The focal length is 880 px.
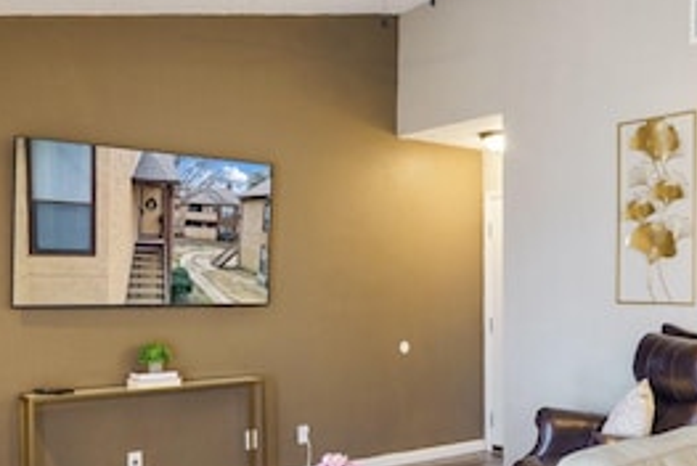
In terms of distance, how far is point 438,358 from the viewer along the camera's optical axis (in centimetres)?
625

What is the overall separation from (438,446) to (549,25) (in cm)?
300

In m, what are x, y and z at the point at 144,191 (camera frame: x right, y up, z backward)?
(-1.11, 0.22, -5.02)

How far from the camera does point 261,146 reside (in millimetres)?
5512

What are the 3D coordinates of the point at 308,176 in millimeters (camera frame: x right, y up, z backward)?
(-236, 359, -5704)

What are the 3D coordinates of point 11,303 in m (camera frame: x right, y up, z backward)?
(-1.69, -0.36, -4.67)

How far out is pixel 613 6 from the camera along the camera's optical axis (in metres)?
4.66

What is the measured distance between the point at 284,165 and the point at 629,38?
2.22 metres

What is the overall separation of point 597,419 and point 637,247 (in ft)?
3.05

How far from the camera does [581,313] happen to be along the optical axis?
188 inches

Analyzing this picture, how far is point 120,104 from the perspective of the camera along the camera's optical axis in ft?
16.6

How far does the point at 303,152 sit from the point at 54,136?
1.52 meters

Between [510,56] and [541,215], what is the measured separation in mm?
997

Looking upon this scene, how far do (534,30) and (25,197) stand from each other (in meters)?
2.93

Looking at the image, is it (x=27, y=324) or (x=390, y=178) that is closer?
(x=27, y=324)

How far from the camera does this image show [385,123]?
605 cm

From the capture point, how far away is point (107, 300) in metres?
4.90

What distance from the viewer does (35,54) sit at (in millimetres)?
4800

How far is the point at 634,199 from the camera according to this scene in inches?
177

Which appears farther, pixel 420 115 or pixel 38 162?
pixel 420 115

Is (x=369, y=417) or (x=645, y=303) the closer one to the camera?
(x=645, y=303)
